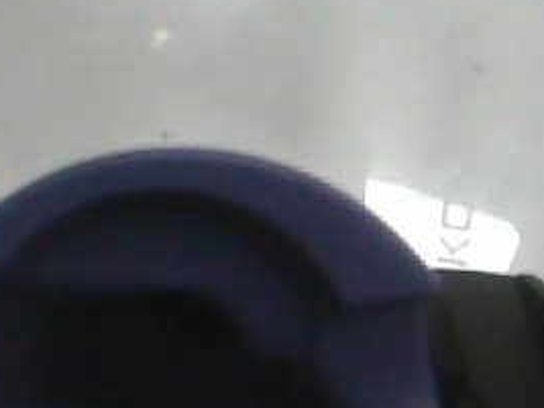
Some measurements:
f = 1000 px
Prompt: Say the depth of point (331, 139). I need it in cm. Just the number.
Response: 16.5

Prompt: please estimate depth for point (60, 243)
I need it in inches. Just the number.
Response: 3.3

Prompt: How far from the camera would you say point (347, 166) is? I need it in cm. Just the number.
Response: 16.7

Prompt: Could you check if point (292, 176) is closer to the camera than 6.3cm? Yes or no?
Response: no

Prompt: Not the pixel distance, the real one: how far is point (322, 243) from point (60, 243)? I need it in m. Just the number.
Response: 0.023

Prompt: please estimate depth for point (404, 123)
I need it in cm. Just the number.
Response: 16.6

